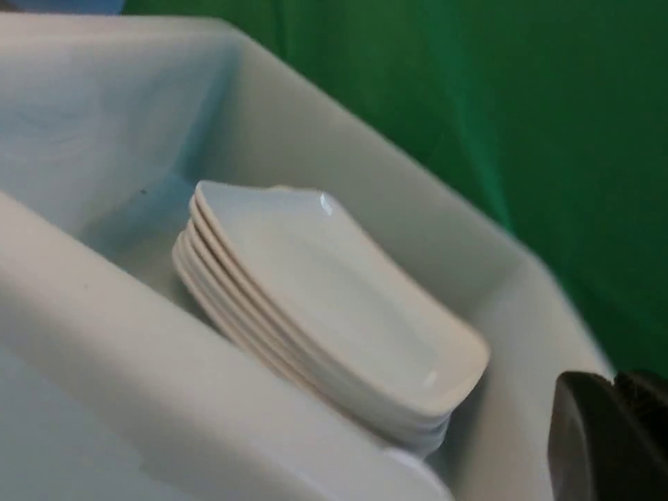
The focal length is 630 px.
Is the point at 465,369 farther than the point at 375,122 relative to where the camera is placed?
No

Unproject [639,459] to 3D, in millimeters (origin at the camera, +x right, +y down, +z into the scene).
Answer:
(43, 29, 87)

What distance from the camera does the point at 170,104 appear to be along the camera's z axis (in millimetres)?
495

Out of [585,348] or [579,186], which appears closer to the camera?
[585,348]

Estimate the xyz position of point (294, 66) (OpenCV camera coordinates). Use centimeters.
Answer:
(-4.0, -18.7, 64.5)

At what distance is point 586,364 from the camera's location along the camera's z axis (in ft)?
1.465

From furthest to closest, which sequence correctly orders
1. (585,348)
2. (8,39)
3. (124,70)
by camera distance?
(585,348), (124,70), (8,39)

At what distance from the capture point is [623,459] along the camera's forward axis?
0.087 m

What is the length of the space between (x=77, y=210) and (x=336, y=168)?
273mm

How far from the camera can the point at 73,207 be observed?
41.5 cm

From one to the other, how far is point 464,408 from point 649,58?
15.21 inches

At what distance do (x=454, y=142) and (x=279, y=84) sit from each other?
0.621 ft

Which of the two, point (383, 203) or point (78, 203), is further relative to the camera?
point (383, 203)

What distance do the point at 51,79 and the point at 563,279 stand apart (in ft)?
1.833

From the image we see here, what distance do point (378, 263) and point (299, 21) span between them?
0.259 meters

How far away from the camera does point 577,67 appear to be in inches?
24.34

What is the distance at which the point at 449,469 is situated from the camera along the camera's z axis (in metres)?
0.496

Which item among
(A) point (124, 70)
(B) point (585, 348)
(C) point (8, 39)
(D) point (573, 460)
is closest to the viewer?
(D) point (573, 460)

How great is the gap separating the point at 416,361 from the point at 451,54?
32.9 centimetres

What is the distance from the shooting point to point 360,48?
630 mm

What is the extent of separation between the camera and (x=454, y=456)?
1.657 feet

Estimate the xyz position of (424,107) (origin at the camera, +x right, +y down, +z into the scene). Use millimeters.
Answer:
(93, -147, 644)

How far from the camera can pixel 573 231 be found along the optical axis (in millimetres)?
674
